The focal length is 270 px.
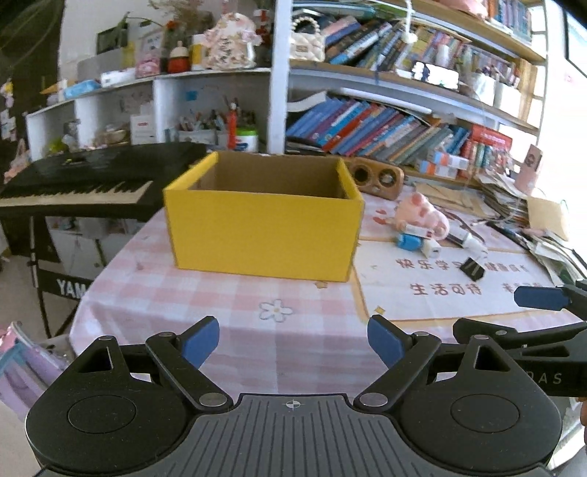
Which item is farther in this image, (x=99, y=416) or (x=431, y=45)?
(x=431, y=45)

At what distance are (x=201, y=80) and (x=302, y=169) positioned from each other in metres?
0.757

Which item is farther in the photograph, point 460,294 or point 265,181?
point 265,181

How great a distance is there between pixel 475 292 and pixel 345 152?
0.612 metres

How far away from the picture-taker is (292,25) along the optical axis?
1.857 ft

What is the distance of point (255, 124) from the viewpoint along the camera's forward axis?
3.005ft

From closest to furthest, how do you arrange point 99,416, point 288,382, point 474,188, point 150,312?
point 99,416 < point 150,312 < point 288,382 < point 474,188

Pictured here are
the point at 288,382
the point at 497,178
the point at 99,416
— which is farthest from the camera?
the point at 497,178

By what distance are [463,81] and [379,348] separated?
892mm

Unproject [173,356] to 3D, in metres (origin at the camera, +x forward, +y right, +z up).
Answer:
(0.076, -0.038, -0.032)

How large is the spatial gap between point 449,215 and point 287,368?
547 mm

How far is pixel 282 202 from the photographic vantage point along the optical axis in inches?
11.82

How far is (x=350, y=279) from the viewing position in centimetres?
36.9

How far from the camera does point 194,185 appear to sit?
382mm

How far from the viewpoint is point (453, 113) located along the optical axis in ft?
2.593

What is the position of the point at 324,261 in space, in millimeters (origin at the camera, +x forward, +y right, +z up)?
(343, 37, -9)

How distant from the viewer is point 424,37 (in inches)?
23.01

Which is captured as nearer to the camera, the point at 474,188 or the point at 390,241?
the point at 390,241

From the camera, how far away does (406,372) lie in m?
0.067

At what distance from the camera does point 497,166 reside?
0.731 metres

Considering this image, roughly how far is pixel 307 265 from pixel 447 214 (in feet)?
1.533

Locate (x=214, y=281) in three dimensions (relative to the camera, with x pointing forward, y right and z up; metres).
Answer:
(0.343, -0.103, -0.037)

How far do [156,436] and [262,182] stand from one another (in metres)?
0.485
